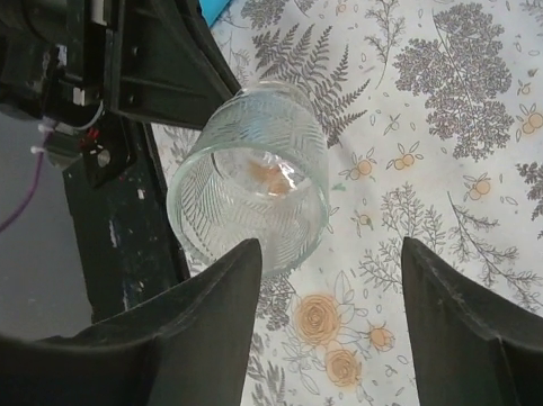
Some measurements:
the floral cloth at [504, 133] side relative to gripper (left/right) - right
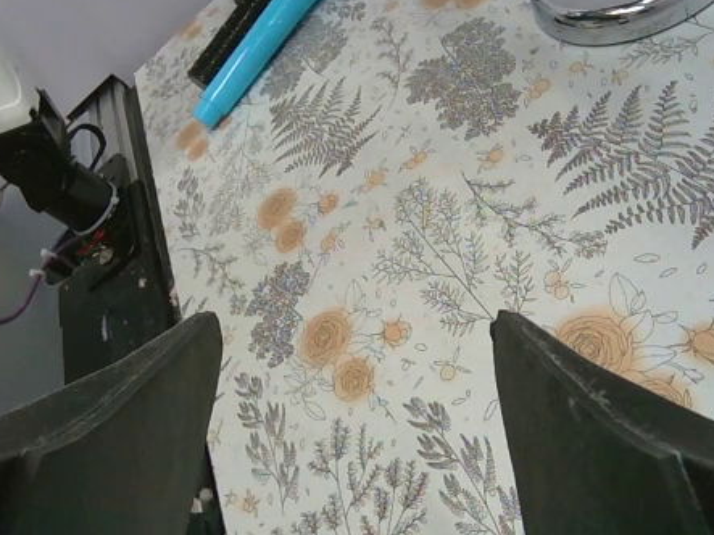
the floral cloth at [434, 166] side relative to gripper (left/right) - right
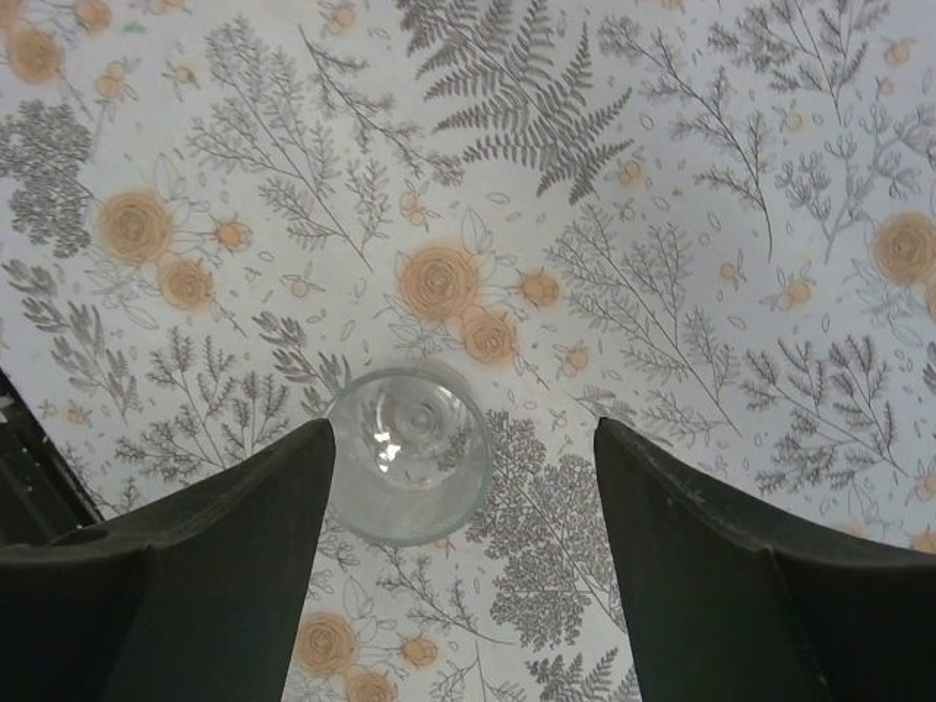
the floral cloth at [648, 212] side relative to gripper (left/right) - right
